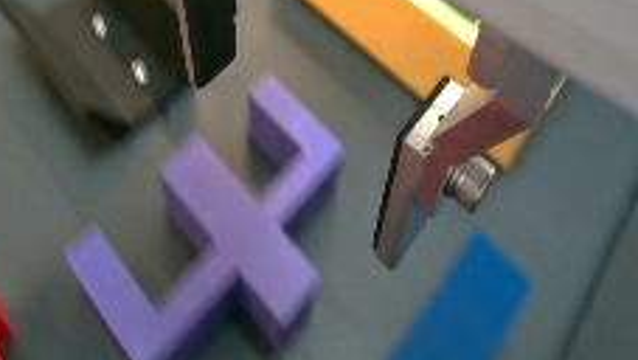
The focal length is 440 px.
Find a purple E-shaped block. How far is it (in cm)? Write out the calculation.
Pixel: (245, 257)
Endpoints: (121, 341), (341, 149)
Apparent span = √((341 - 121)² + (341 - 149)²) = 292 px
Actual span ≈ 15.3 cm
Depth = focal length · actual span / apparent span = 440 · 15.3 / 292 = 23.1 cm
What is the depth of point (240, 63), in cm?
34.2
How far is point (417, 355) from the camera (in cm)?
21.5
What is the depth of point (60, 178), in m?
0.287
